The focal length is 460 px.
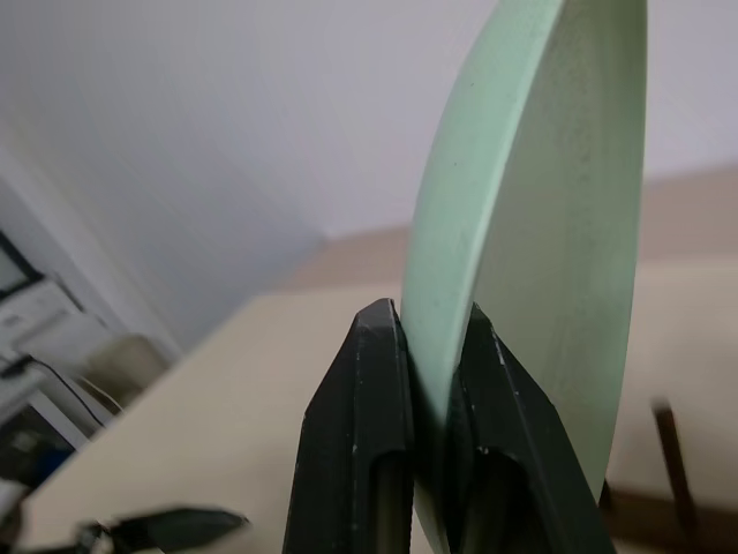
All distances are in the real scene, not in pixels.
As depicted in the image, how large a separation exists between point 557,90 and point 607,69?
0.088 ft

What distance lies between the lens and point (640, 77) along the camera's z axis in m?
0.164

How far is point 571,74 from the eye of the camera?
0.143m

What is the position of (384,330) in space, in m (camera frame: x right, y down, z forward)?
(0.003, 0.008, 0.071)

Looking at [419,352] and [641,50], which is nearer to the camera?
[419,352]

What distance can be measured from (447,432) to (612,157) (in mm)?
158

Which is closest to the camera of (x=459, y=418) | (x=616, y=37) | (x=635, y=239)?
(x=459, y=418)

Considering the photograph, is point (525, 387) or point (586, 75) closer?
point (525, 387)

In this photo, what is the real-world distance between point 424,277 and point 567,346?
138mm

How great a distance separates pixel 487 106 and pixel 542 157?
0.092 meters

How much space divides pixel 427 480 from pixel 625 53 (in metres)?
0.159

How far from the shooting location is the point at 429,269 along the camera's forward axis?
0.223 ft

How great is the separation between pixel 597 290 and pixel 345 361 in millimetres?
162

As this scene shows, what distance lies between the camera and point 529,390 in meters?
0.063

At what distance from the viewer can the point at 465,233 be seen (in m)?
0.062

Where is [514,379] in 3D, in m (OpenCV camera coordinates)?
(0.021, 0.014, 0.063)

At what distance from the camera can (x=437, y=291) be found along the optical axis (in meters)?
0.066

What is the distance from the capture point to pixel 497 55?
67 mm

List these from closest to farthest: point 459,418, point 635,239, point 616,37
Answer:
point 459,418 < point 616,37 < point 635,239

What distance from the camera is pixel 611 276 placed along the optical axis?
19.7 centimetres

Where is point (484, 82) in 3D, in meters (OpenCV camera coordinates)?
(0.018, -0.029, 0.067)

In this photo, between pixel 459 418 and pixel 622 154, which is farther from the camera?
pixel 622 154

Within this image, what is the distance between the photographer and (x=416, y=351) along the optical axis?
69mm
